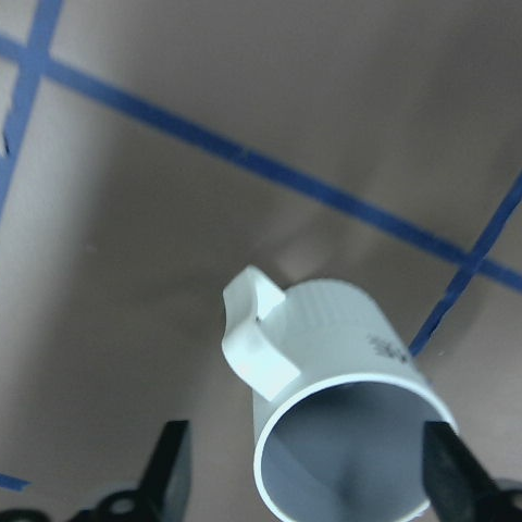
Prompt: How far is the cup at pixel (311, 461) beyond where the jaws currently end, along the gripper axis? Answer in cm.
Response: Around 8.2 centimeters to go.

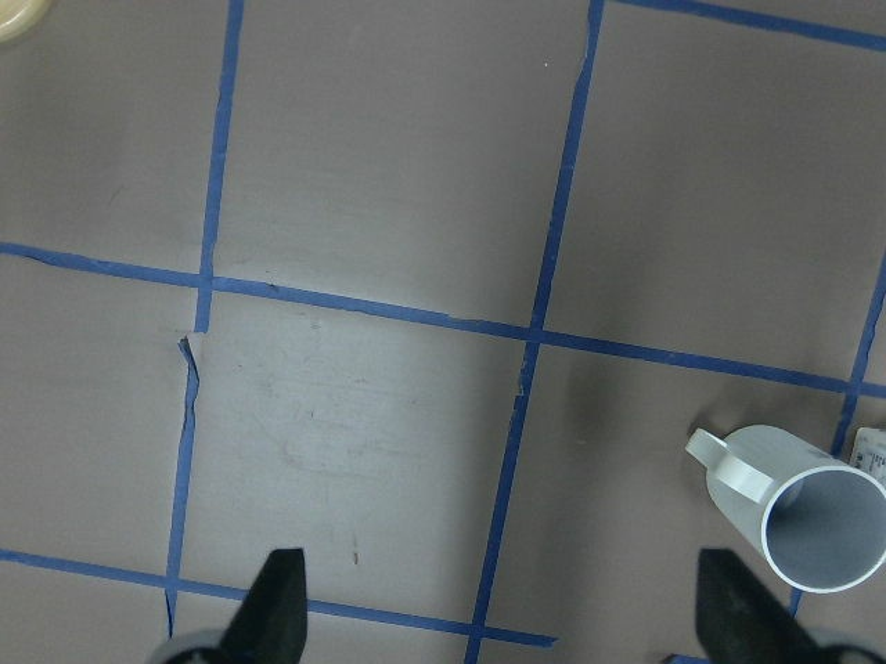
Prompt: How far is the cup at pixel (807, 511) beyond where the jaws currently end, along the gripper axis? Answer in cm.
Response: Around 29.3 centimeters to go.

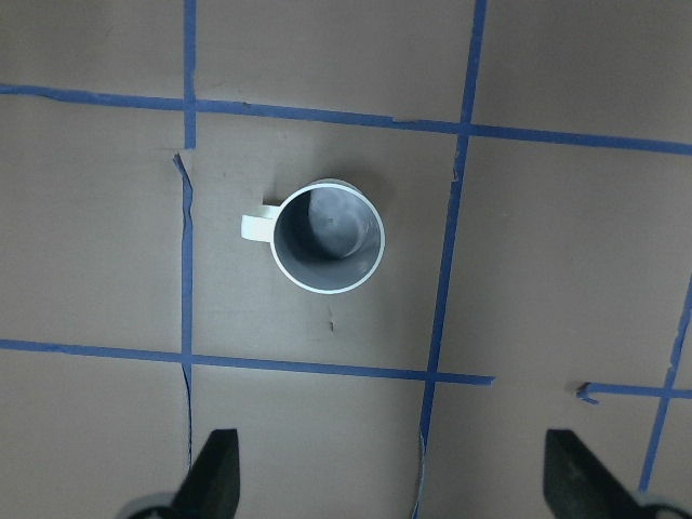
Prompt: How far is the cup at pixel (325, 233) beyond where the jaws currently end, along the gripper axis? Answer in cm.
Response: Around 31.0 centimeters to go.

